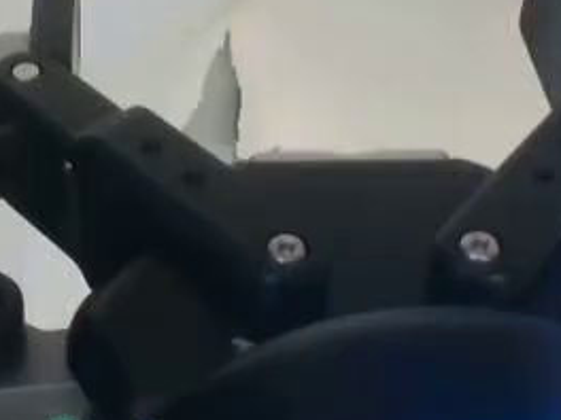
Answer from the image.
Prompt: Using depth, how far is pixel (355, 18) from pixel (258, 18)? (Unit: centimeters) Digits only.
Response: 5.3

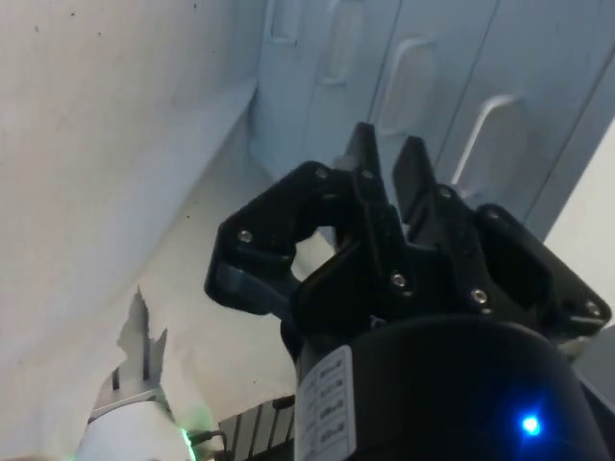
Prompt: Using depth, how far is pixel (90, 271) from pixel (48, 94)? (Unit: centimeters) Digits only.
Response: 20.3

